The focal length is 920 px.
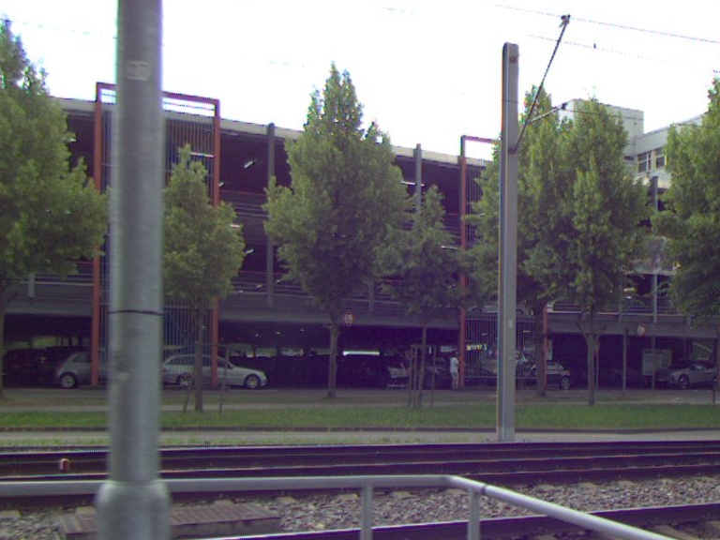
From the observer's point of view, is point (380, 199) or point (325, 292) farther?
point (325, 292)

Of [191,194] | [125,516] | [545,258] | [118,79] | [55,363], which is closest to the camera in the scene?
[118,79]

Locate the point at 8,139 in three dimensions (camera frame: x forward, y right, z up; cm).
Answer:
(2748, -972, 343)

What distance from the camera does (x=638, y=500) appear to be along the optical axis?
8987 mm

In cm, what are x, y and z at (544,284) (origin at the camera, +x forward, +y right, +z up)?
(3092, 628, -48)

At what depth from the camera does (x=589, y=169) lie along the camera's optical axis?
29.9 meters

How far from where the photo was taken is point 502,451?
14.0 m

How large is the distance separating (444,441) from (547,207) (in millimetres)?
16884

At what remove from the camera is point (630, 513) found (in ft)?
25.8

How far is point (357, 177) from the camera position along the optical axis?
3232cm

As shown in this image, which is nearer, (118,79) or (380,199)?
(118,79)

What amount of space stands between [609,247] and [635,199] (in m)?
2.18

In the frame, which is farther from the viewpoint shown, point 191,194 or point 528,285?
point 528,285

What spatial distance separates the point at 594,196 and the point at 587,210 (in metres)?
0.53

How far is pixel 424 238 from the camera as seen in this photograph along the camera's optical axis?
91.1 ft

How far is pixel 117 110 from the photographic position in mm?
2114

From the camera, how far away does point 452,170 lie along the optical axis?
156 ft

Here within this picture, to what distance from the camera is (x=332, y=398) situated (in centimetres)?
2886

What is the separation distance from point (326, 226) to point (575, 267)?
9.00 m

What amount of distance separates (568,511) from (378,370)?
4075 cm

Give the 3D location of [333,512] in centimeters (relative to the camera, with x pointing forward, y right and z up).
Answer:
(830, -24, -212)

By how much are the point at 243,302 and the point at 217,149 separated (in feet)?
29.0

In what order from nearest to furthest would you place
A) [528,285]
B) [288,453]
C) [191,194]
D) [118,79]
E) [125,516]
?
[118,79] < [125,516] < [288,453] < [191,194] < [528,285]
